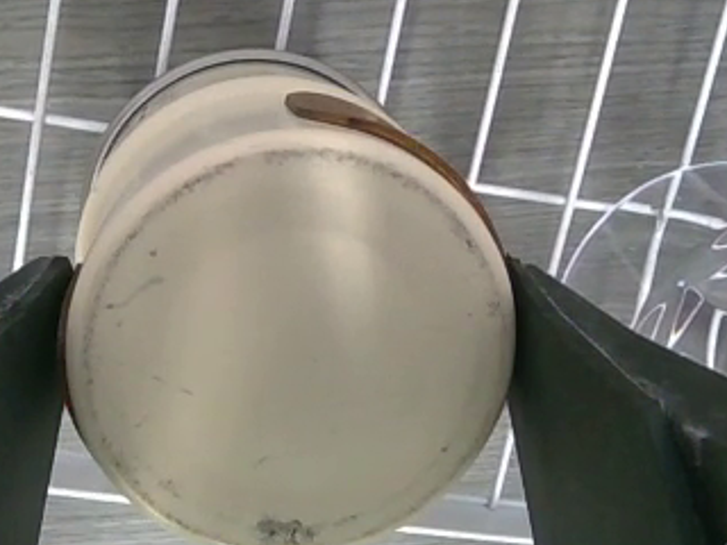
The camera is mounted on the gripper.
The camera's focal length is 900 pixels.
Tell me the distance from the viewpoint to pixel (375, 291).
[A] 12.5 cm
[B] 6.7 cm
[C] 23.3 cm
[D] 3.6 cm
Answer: [A] 12.5 cm
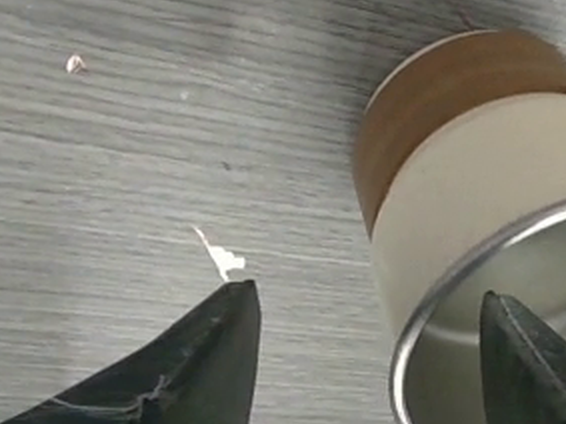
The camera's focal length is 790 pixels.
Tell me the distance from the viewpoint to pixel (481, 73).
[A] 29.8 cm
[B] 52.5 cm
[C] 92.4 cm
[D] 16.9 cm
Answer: [D] 16.9 cm
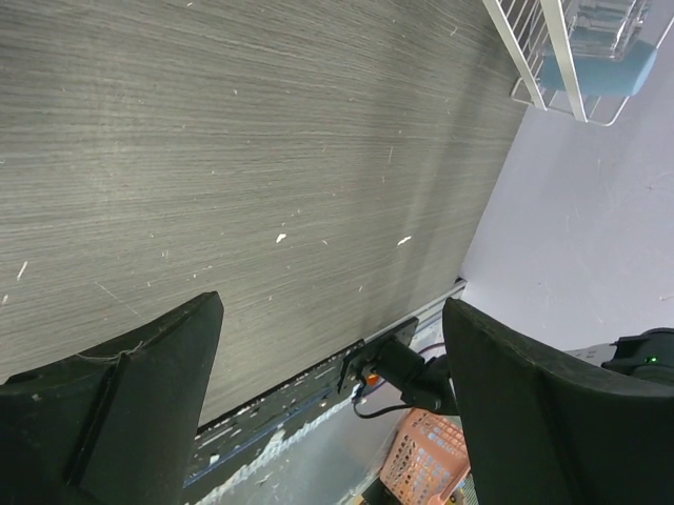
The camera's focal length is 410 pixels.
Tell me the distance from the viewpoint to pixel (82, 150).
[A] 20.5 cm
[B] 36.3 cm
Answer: [A] 20.5 cm
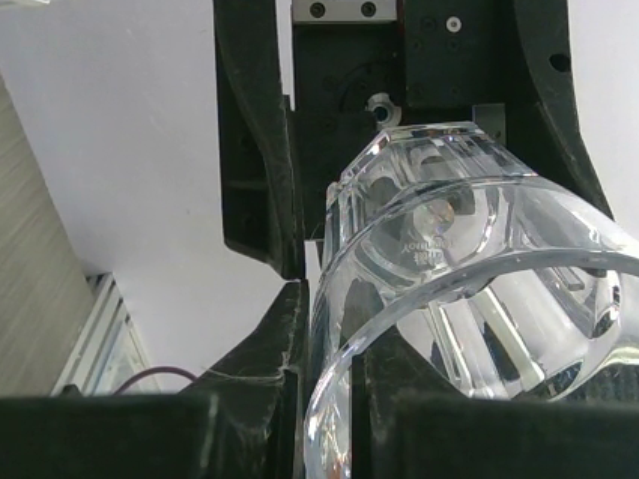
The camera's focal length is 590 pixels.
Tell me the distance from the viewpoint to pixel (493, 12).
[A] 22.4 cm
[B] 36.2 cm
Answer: [A] 22.4 cm
